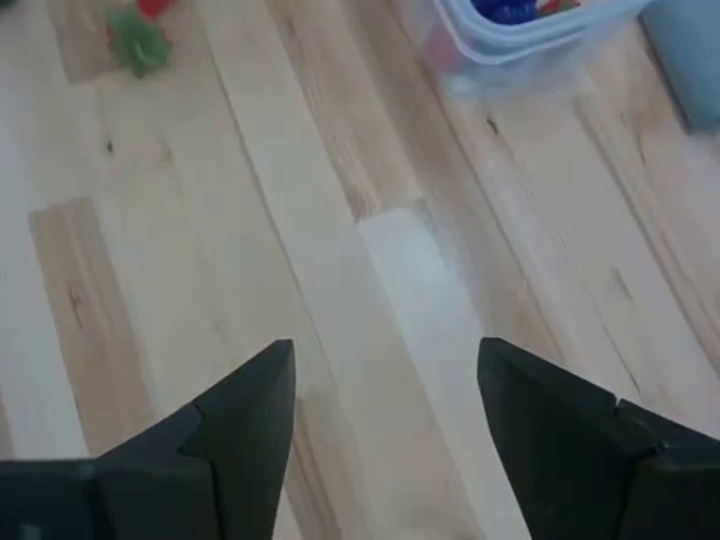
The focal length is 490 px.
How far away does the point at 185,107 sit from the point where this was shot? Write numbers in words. two hundred ninety-five millimetres
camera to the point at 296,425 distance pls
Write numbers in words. two hundred fifty-six millimetres
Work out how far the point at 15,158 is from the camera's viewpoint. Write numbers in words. two hundred eighty-two millimetres
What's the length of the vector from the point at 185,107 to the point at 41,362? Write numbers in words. one hundred sixty-eight millimetres
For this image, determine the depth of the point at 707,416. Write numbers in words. two hundred sixty-nine millimetres
